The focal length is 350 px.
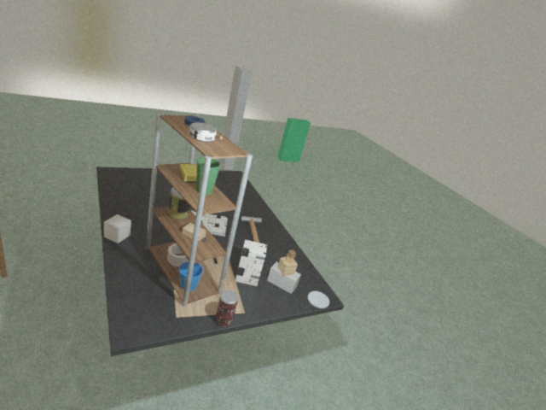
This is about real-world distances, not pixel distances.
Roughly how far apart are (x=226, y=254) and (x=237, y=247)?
1.293 ft

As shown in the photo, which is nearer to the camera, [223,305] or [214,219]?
[223,305]

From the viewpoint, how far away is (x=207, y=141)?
1.130 metres

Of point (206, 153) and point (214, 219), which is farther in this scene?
point (214, 219)

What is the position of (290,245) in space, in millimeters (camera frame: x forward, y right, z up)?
(1812, 91, -210)

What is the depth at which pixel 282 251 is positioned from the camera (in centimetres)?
175.0

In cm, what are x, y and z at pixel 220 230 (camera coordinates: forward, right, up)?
(175.6, -26.3, -12.6)

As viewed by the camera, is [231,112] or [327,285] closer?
[327,285]

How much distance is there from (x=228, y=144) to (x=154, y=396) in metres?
1.253

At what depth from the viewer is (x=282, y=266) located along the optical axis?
147.2 centimetres

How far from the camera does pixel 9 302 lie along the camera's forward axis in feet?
6.134

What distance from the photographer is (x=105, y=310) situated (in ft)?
6.463

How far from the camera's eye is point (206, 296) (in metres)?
1.358

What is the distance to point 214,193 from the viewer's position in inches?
49.54

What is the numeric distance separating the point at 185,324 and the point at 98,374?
0.767 m

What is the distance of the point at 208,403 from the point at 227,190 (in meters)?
1.156

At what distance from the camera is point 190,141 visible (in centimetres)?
109.9
